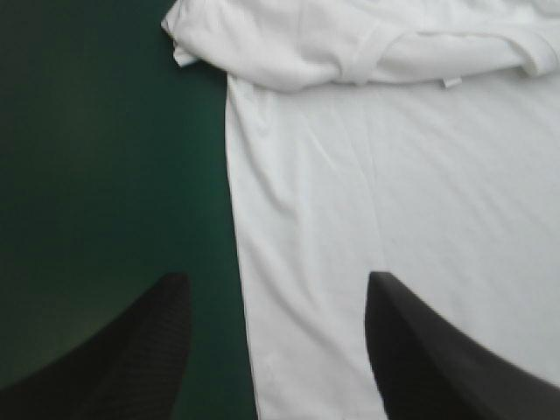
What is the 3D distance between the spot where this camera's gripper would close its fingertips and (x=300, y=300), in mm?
254

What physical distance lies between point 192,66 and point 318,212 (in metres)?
0.18

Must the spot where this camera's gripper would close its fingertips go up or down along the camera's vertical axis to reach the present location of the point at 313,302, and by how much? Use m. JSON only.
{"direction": "down", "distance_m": 0.064}

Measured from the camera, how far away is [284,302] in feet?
1.20

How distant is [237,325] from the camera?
364 millimetres

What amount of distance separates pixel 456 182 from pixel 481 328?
4.83 inches

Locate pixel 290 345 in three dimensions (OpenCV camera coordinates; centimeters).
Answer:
(1.1, 13.0, 36.0)

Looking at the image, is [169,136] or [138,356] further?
[169,136]

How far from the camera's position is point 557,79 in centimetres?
40.2

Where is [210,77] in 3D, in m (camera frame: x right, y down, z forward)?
(-0.063, -0.106, 0.414)

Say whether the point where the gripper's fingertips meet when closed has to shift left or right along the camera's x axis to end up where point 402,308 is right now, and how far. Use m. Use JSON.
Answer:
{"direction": "right", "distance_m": 0.026}

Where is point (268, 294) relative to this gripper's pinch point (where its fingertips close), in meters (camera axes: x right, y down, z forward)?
(-0.009, 0.059, 0.247)

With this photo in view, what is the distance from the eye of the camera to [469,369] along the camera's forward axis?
0.237ft

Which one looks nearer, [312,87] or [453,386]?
[453,386]

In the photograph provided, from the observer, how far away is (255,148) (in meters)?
0.39

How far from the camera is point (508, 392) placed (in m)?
0.07

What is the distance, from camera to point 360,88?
408mm

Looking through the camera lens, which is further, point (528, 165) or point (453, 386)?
point (528, 165)

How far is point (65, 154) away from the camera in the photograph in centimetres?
40.0

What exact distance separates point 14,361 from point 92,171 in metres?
0.17

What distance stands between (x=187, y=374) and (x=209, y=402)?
29mm

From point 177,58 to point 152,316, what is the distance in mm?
363

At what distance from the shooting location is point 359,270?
1.185 feet

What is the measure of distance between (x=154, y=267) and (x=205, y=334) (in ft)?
0.24

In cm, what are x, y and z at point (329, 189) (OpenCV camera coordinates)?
(4.6, 0.1, 37.5)
